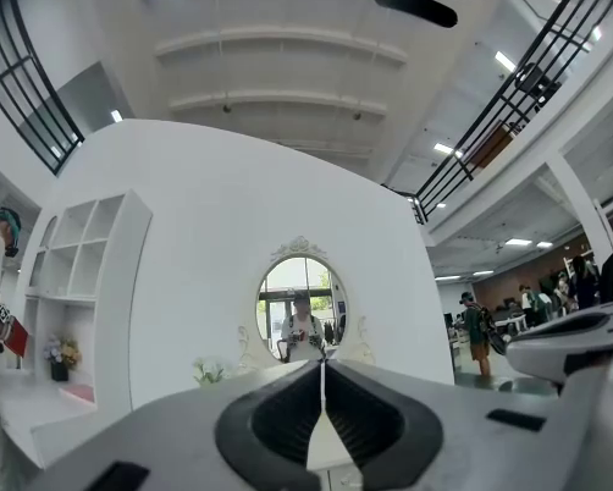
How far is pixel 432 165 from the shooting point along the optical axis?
4643 millimetres

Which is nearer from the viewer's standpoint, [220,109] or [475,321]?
[475,321]

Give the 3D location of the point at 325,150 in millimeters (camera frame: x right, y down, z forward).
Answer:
(509, -2737, 5042)

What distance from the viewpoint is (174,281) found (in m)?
0.847

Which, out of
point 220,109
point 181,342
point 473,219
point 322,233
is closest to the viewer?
point 181,342

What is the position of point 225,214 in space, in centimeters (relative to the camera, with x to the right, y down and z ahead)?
(-48.0, -18.9, 105.4)

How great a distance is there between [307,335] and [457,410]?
868 mm

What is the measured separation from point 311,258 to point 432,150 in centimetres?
549.8

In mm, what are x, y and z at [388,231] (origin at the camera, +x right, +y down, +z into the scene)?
(551, -103, 1165)

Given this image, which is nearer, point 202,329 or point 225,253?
point 202,329

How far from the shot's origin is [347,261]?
990mm

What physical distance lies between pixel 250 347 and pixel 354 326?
1.620 ft

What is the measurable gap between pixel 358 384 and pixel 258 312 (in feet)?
2.807

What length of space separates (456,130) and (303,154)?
16.477 feet

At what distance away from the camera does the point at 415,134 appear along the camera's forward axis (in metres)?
3.554

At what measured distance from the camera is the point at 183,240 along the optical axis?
3.149 feet

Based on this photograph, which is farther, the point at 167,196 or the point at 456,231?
the point at 456,231

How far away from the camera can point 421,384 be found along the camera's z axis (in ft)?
0.179

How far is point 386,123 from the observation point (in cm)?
429.1

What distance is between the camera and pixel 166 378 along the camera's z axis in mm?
622

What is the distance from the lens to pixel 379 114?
4.094 metres

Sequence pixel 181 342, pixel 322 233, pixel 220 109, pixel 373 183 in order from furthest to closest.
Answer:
pixel 220 109, pixel 373 183, pixel 322 233, pixel 181 342

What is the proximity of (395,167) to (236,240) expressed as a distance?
4.793 metres
